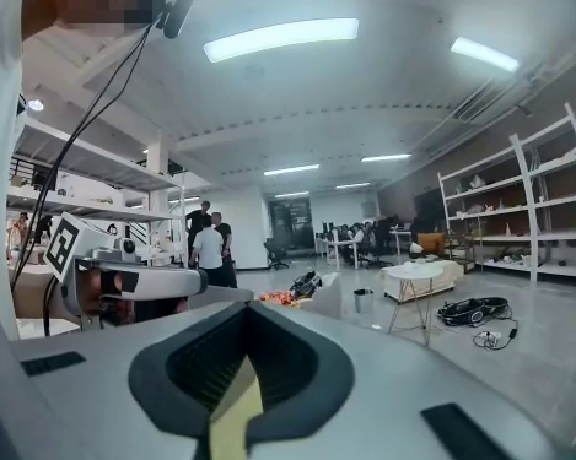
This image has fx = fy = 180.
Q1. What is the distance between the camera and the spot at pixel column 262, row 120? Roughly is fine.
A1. 2.7 meters

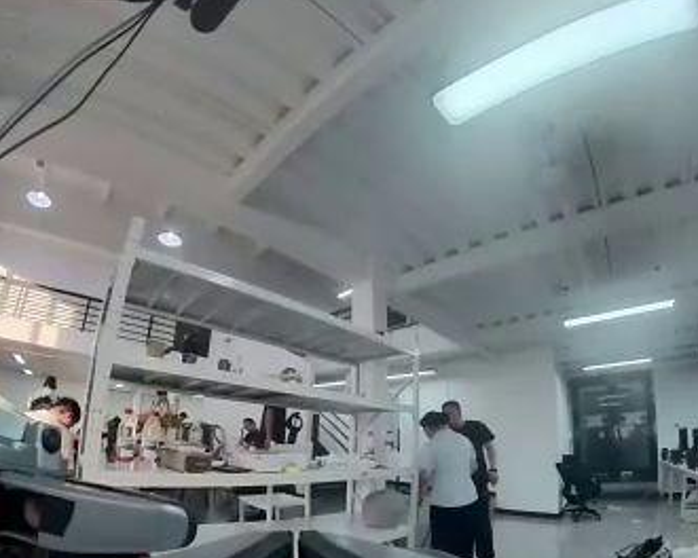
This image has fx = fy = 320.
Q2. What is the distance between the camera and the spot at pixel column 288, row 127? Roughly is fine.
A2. 1.8 meters

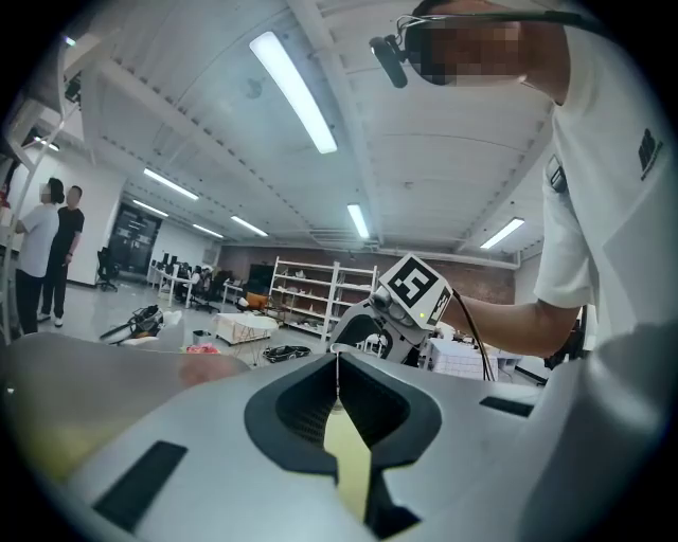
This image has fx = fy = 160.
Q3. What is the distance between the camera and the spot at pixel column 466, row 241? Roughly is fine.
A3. 3.0 meters

